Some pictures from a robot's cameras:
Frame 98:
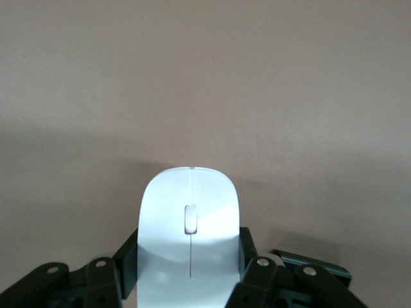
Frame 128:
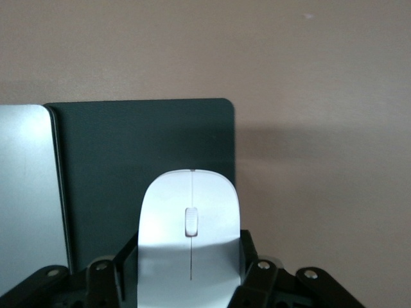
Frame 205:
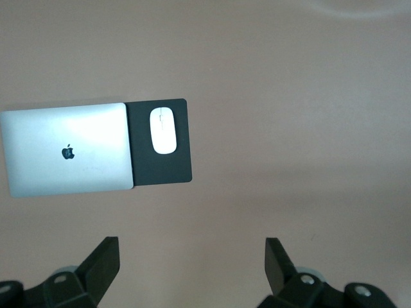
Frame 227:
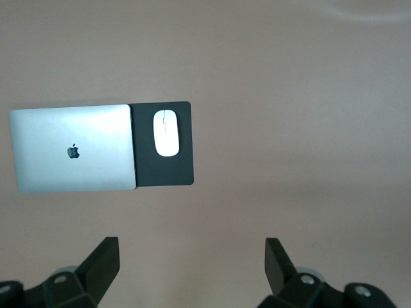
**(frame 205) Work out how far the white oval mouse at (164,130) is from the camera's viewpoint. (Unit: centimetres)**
Along the camera's viewing axis, the white oval mouse at (164,130) is 60.8 centimetres out.

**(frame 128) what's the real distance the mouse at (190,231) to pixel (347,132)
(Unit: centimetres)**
Going straight from the mouse at (190,231) to pixel (347,132) covers 17.7 centimetres.

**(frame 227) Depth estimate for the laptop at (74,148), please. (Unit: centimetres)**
The laptop at (74,148) lies at roughly 61.2 centimetres from the camera.

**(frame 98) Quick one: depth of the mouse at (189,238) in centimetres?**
Relative to the camera, the mouse at (189,238) sits at a depth of 13.3 centimetres.

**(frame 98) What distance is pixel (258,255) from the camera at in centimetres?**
Judging by eye, pixel (258,255) is 12.4 centimetres from the camera.

